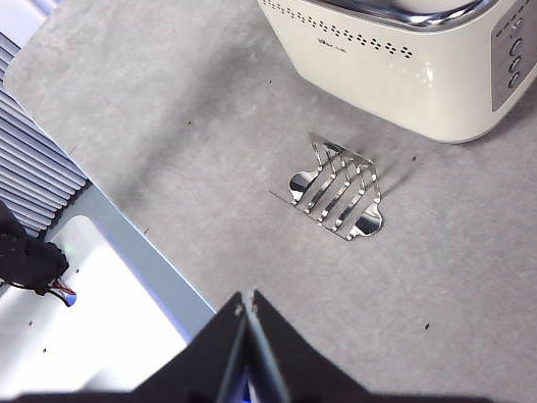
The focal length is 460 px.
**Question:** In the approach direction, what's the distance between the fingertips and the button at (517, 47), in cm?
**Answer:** Around 26.2cm.

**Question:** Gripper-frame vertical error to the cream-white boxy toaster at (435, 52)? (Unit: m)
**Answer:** Up: 0.061m.

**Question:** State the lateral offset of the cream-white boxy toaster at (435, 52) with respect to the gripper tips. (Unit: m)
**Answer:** Right: 0.131m.

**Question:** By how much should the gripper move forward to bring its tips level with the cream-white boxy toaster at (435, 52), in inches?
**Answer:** Around 9.3in.

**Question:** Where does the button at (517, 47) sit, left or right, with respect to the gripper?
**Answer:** Right.

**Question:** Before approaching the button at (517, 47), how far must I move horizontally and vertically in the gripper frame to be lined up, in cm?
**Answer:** Right: 20.1cm; up: 6.4cm.

